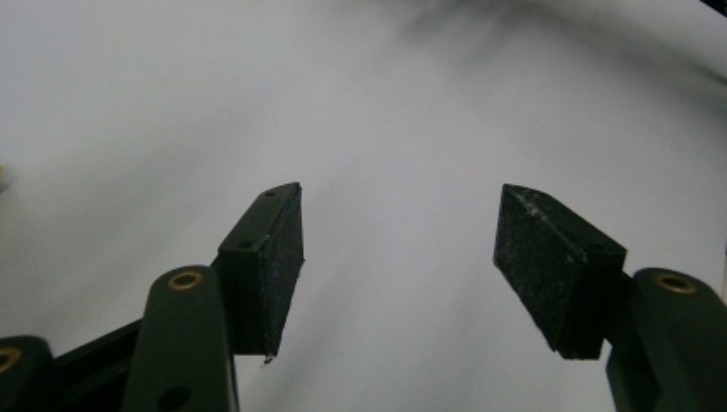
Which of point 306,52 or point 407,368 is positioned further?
point 306,52

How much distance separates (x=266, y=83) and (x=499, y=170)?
0.143 meters

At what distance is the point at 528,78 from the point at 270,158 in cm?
19.1

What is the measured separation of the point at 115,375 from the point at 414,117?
0.192m

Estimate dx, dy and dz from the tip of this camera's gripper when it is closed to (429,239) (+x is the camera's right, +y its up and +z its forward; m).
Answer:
(0.023, -0.015, 0.076)

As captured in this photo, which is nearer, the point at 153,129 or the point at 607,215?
the point at 153,129

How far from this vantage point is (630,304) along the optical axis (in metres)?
0.066

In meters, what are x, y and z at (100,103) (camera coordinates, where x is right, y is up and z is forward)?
(-0.127, 0.050, 0.179)

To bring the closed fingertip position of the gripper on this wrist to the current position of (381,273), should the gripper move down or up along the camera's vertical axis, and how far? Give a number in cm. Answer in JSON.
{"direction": "down", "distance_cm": 2.9}

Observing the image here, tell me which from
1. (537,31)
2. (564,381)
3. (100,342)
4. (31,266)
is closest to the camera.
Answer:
(100,342)

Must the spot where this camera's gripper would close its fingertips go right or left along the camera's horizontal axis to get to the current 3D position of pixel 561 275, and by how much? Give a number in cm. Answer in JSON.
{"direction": "right", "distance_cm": 3.1}

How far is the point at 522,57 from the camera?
26.8cm

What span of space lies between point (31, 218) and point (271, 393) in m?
0.120

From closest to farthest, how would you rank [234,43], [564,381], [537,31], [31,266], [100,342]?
[100,342]
[31,266]
[564,381]
[234,43]
[537,31]

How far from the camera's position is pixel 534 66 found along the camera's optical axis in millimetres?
268

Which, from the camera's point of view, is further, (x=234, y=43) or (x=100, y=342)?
(x=234, y=43)

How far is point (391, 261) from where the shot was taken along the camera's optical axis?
0.582 ft

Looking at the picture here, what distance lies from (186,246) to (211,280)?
10.2 cm

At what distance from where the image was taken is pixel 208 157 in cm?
17.9

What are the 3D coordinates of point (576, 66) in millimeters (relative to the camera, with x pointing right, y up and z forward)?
(161, 106, 279)

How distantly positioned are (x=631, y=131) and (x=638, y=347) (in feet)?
0.841

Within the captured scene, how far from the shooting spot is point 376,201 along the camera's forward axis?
0.190m

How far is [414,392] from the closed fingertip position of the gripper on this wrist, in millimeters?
87

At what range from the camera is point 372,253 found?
17.7 cm

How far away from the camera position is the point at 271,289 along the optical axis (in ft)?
0.253

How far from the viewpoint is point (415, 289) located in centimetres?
17.4

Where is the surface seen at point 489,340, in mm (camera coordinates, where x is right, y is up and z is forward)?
(58, -62, 171)
